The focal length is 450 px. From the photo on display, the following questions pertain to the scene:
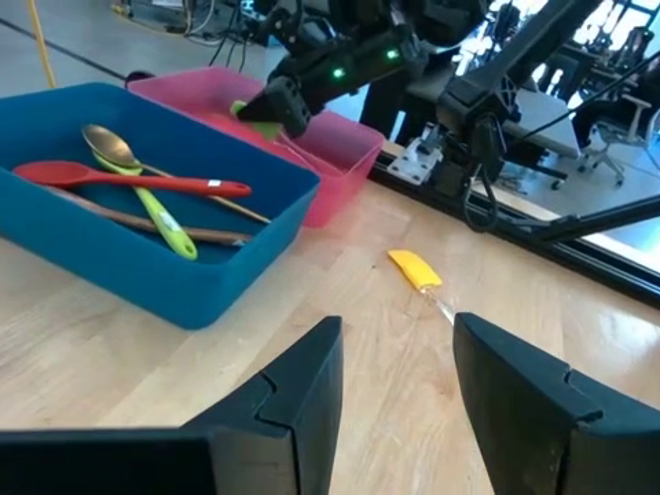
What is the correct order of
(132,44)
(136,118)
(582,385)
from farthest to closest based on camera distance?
(132,44), (136,118), (582,385)

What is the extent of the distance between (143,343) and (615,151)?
15.351 feet

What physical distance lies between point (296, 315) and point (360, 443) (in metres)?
0.115

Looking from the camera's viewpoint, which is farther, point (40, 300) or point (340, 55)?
point (340, 55)

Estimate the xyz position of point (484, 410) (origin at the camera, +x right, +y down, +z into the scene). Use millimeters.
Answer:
(30, 32, 85)

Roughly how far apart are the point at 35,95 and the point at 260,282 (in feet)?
0.846

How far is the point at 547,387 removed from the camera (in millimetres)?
66

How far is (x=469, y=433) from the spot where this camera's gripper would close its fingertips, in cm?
23.8

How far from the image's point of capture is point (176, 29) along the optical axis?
13.124 feet

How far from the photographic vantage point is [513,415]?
7.3 cm

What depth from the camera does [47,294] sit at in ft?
1.017

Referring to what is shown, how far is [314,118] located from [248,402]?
57.0 cm

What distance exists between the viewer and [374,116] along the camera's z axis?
93.8 cm

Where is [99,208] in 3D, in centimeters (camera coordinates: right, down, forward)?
(-18.7, -3.2, 37.3)

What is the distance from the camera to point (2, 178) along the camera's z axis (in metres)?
0.298

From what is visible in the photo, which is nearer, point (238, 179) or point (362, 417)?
point (362, 417)

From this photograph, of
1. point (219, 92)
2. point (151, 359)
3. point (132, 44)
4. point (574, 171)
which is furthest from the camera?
point (574, 171)

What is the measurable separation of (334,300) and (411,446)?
0.453 feet

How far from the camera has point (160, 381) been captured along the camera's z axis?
0.914 feet

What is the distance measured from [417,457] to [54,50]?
3.518 metres

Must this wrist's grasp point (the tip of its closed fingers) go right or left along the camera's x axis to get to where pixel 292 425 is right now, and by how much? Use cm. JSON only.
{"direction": "left", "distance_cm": 2.1}

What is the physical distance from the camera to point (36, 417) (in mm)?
242

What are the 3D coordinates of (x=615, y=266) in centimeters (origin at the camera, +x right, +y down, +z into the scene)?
(37.9, 2.5, 56.8)

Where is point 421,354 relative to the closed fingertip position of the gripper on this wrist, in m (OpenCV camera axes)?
(0.058, 0.066, 0.249)

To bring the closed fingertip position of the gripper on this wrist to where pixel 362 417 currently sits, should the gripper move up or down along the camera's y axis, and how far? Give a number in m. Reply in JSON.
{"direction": "down", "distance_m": 0.093}

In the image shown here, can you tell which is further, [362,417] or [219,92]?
[219,92]

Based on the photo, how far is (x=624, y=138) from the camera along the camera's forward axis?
354.4 cm
